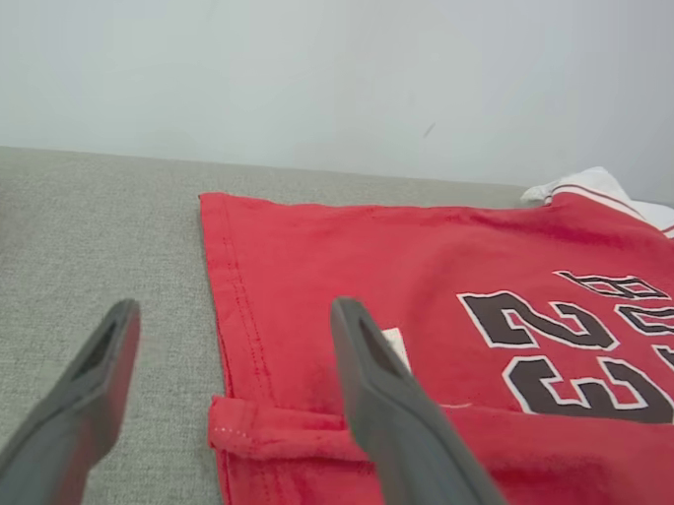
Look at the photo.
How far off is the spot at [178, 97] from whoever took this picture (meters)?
0.510 m.

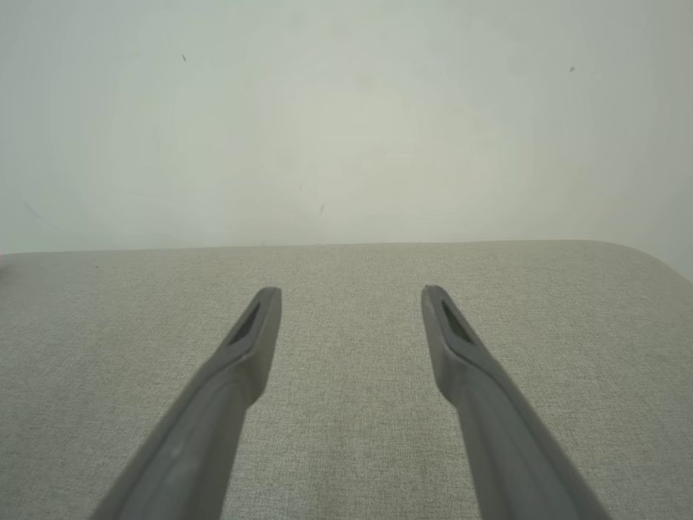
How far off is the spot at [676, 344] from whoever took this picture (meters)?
0.263 m.

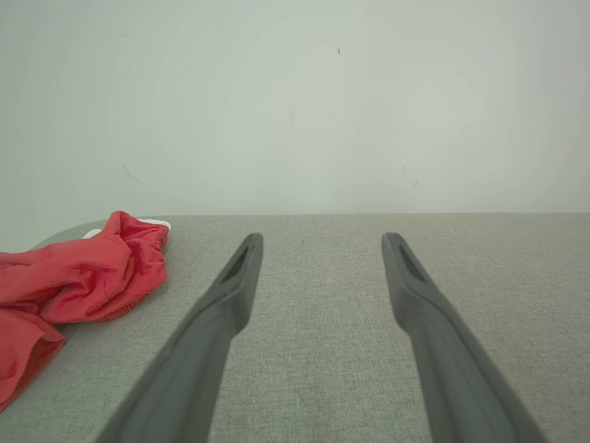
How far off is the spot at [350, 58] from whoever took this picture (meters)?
0.502 m.

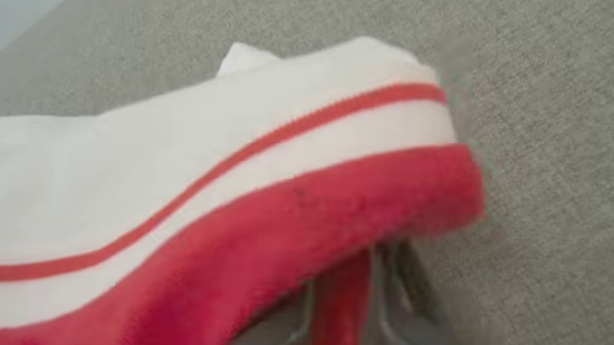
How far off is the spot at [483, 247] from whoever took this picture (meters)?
0.113 m.

